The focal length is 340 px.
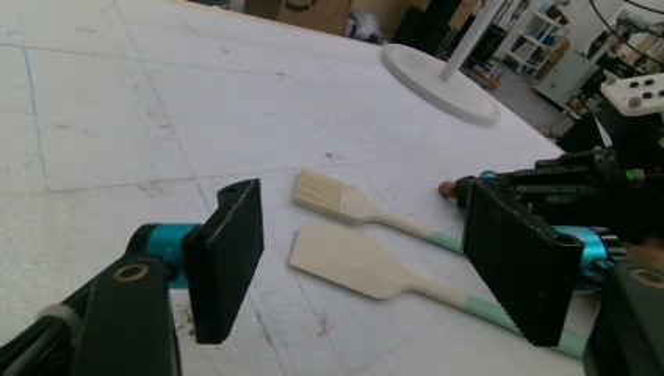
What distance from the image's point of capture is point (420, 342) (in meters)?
0.17

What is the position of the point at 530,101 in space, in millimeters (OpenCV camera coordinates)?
(2066, -905, 3527)

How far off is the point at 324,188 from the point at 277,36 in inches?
10.38

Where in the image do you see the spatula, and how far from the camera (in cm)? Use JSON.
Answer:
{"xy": [368, 265], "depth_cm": 19.4}

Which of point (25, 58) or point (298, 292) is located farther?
point (25, 58)

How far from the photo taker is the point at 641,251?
219mm

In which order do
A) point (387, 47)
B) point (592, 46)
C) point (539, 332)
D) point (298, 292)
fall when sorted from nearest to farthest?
point (539, 332)
point (298, 292)
point (387, 47)
point (592, 46)

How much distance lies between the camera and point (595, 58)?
343.3cm

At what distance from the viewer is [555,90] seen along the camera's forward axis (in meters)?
3.61

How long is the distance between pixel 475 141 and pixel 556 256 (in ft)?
1.26

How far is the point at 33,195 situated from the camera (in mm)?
145

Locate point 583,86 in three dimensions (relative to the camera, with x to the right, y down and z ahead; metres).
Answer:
(2.600, -1.044, 3.489)

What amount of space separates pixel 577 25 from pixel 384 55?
411.7 cm

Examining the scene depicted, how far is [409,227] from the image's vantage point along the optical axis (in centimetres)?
22.9

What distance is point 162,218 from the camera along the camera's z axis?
0.16 metres

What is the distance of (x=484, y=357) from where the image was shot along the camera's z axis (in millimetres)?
181

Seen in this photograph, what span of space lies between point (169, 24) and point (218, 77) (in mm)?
90

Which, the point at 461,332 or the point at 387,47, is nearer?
the point at 461,332
